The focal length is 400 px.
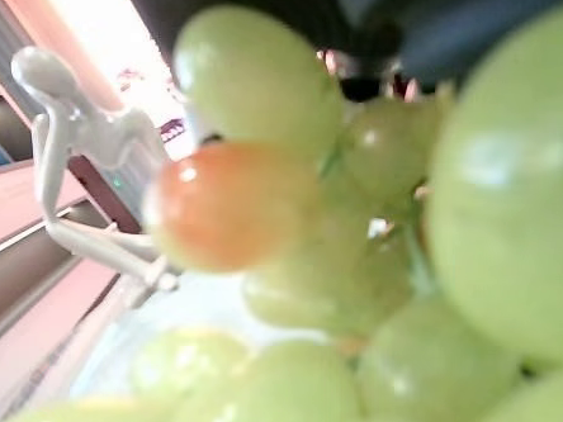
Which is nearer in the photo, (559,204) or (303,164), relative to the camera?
(559,204)

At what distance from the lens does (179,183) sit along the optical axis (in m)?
0.069

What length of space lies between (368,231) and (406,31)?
3.4cm

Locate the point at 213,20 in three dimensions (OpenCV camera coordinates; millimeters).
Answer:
(-10, -29, 67)

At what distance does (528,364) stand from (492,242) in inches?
0.93

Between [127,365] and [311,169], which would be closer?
[311,169]

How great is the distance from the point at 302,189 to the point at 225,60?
2.3 cm

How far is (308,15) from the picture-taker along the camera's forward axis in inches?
2.59

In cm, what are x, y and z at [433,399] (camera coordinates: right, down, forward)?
(2.3, 2.9, 5.5)

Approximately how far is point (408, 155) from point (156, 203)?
0.155 ft

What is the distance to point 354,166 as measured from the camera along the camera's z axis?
7.5 centimetres

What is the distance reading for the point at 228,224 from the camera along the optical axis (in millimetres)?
66

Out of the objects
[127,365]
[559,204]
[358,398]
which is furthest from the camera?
[127,365]

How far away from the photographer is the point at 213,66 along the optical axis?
0.068m

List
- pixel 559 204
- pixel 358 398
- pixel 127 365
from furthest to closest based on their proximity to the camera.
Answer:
pixel 127 365 > pixel 358 398 > pixel 559 204

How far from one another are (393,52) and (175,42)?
1.42 inches

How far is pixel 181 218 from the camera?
0.068 metres

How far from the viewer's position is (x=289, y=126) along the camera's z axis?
70 millimetres

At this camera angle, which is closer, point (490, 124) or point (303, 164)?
point (490, 124)

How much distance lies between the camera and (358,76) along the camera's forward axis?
82 mm

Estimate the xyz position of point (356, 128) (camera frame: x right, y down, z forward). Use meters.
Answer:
(0.014, -0.016, 0.077)

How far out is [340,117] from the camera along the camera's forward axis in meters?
0.076

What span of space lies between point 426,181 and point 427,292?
0.072 feet
